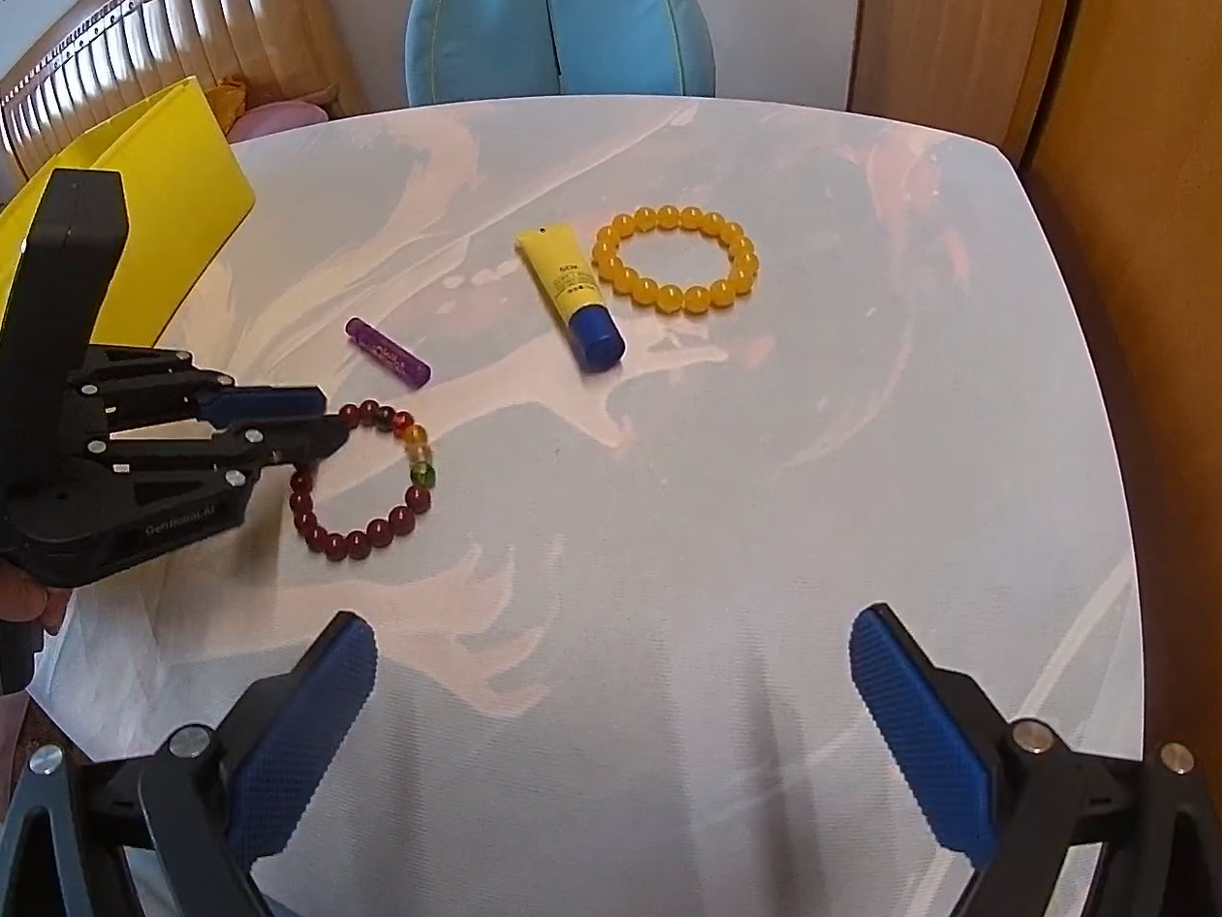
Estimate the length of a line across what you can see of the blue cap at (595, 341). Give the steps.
Physical size ≈ 2.7 cm
Opposite edges: (580, 308), (608, 367)
Apparent size = √((608 − 580)² + (367 − 308)²) = 65 px
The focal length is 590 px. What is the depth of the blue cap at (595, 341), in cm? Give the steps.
Depth = focal length × physical size ÷ apparent size = 590 × 2.7 ÷ 65 = 24.5 cm
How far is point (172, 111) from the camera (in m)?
0.259
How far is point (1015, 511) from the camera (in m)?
0.190
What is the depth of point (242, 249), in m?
0.336
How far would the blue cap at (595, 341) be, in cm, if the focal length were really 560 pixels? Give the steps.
Depth = focal length × physical size ÷ apparent size = 560 × 2.7 ÷ 65 = 23.3 cm
